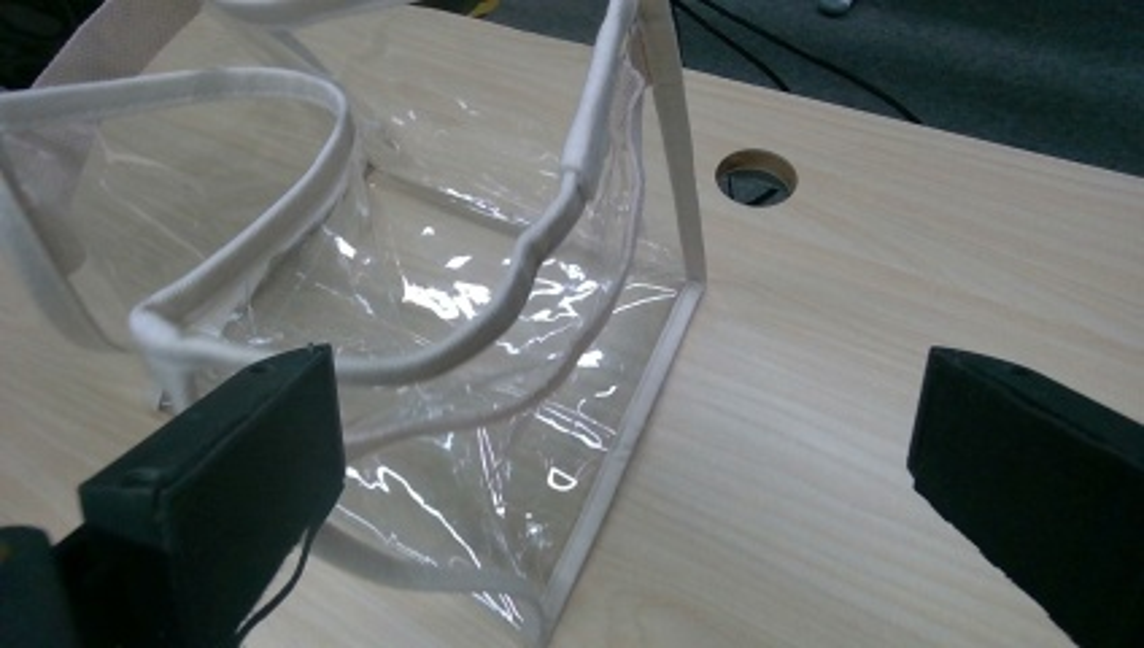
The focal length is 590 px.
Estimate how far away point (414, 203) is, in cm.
38.1
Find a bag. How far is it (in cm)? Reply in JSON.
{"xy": [287, 184], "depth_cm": 40.1}
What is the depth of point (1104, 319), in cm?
29.6
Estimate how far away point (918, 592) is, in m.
0.242
